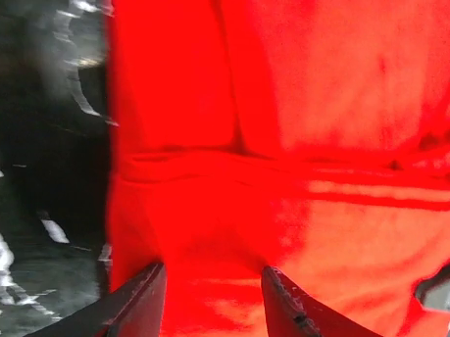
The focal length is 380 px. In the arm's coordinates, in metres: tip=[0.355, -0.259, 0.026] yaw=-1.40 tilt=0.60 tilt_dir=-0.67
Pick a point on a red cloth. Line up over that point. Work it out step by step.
Red cloth: pixel (330, 135)
Going straight down, the gripper lands at: (207, 271)
Error right in the image ≈ 0.047 m
Error up in the image ≈ 0.051 m
Image right, in the arm's axes = (cos(yaw), sin(yaw)) = (cos(-1.40), sin(-1.40)) = (0.170, -0.985)
Image up, in the arm's axes = (-sin(yaw), cos(yaw)) = (0.985, 0.170)
Move = error right × image right + error up × image up = 0.047 × (0.170, -0.985) + 0.051 × (0.985, 0.170) = (0.058, -0.038) m
Target = tip + move = (0.355, -0.259) + (0.058, -0.038) = (0.413, -0.297) m
Distance to move = √(0.058² + (-0.038)²) = 0.069 m
Lined up to begin with (within 0.02 m)? 0.069 ≥ 0.02, so no
